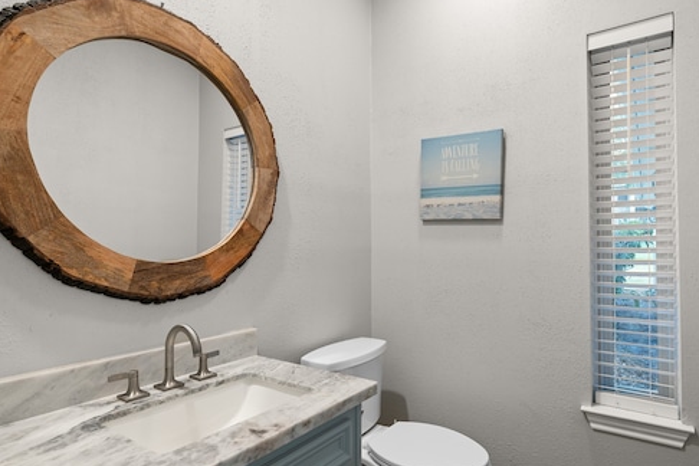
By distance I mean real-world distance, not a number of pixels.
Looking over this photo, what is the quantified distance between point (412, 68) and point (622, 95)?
0.98 meters

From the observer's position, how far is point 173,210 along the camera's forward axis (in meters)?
1.39

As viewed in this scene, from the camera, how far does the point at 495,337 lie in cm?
177

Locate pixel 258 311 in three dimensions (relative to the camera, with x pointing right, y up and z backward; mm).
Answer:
(-346, -307, -1625)

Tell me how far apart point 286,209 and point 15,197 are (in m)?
0.88

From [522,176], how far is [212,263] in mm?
1305

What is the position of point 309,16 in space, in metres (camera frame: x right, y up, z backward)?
(-0.17, 0.98, -1.88)

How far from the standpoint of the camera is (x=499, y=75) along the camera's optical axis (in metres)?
1.78

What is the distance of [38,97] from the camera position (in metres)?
1.12

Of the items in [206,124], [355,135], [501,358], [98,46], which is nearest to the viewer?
[98,46]

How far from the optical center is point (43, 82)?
3.68 feet

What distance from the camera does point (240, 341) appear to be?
5.00 feet

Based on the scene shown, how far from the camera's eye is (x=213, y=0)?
1506mm

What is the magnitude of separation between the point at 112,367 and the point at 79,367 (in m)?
0.08

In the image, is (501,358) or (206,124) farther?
(501,358)

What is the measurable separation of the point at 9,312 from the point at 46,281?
0.10 metres

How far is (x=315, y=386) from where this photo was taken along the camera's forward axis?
4.05 feet

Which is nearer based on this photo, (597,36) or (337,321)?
(597,36)

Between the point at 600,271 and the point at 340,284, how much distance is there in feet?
3.81

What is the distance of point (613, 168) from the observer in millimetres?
1547

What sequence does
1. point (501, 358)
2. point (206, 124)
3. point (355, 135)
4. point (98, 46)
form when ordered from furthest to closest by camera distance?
point (355, 135), point (501, 358), point (206, 124), point (98, 46)

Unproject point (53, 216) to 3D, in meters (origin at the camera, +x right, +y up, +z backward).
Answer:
(-0.74, 0.04, -1.12)

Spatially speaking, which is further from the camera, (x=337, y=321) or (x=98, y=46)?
(x=337, y=321)
